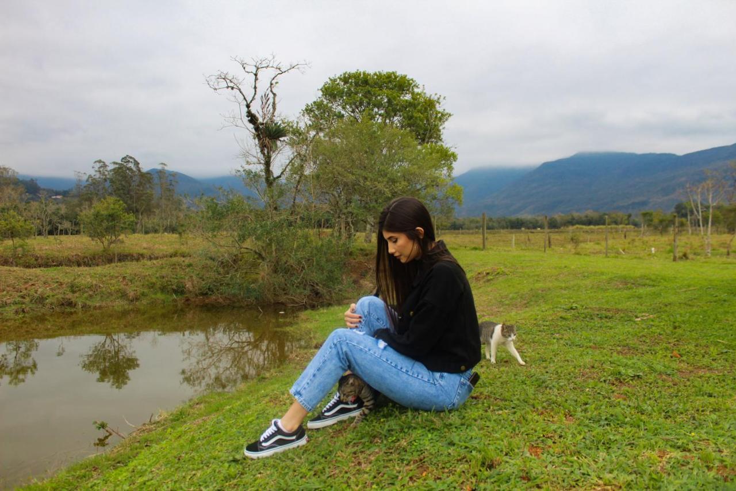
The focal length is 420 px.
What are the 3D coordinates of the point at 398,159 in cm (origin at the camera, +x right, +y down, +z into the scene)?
(143, -409, 1998)

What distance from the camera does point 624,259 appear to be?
16.7 meters

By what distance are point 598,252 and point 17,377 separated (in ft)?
75.6

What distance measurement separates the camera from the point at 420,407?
10.7ft

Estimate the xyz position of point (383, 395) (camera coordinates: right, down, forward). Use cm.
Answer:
(13, 128, 360)

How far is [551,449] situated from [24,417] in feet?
27.1

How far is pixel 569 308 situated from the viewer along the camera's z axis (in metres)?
7.84

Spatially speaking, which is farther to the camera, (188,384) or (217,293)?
(217,293)

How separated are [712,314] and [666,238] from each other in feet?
86.5

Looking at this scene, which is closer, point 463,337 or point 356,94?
point 463,337

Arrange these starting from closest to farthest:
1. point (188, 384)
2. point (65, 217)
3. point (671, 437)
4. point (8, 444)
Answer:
1. point (671, 437)
2. point (8, 444)
3. point (188, 384)
4. point (65, 217)

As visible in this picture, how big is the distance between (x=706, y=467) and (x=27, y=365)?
12.5 meters

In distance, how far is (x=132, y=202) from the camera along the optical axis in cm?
4281

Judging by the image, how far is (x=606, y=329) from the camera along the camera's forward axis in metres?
6.31

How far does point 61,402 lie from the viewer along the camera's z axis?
7.66 metres

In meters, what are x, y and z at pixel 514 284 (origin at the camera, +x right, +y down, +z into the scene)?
(4.31, 1.13, 12.36)

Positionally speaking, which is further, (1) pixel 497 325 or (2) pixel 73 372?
(2) pixel 73 372

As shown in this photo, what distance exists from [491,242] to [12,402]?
87.0ft

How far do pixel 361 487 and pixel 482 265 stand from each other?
47.8 feet

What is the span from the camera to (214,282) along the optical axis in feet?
52.2

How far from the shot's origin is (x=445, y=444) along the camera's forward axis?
2957mm

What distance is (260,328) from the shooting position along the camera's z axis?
12.9m

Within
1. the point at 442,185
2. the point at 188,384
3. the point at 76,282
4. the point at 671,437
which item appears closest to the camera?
the point at 671,437
